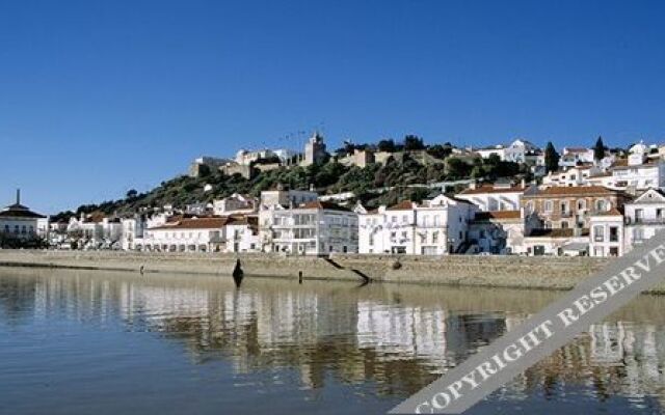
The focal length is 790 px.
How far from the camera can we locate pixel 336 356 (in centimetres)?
2312

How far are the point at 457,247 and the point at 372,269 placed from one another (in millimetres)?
11932

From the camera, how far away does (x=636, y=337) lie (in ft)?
89.6

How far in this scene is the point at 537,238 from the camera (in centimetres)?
6450

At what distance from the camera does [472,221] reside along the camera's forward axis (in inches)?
2815

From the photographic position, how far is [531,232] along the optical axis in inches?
2618

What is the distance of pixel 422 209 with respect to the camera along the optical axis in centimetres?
7075

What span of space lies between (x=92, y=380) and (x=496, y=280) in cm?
3744

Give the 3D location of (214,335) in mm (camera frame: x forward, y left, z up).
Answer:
(27906, 4152, -4517)

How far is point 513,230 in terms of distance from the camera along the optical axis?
220 ft

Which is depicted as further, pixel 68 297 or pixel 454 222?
pixel 454 222

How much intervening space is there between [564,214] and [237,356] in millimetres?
50480

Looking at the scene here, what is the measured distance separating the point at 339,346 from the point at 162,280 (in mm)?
40321

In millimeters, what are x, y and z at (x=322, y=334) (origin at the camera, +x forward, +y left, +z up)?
(28203, 351, -4528)

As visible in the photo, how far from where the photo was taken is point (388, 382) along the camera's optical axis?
19188 mm

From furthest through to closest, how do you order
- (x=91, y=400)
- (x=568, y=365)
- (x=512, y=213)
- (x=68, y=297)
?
(x=512, y=213)
(x=68, y=297)
(x=568, y=365)
(x=91, y=400)

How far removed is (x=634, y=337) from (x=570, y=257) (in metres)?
23.4

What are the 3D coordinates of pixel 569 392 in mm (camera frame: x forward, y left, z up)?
(17828, -5340, -4171)

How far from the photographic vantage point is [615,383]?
749 inches

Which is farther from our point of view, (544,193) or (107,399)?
(544,193)

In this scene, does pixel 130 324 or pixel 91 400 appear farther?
pixel 130 324

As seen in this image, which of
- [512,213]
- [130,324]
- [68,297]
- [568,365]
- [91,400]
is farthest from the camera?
[512,213]

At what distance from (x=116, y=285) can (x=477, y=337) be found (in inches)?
1423
